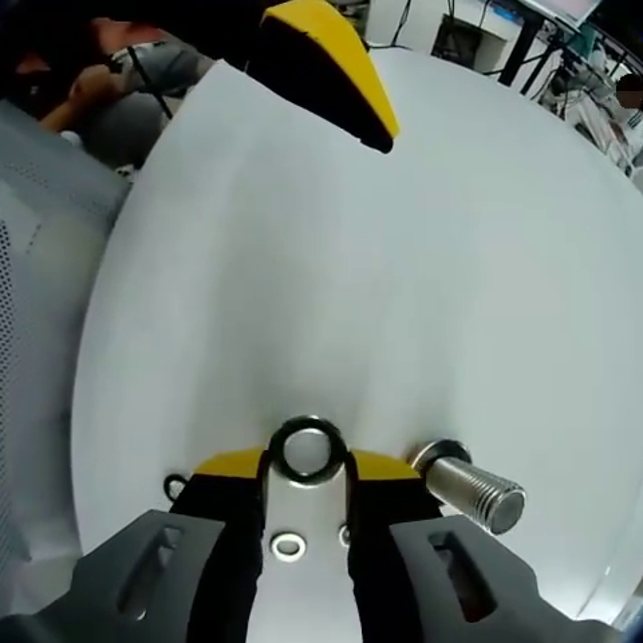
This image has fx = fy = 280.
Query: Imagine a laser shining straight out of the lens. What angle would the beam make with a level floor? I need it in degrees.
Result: 77
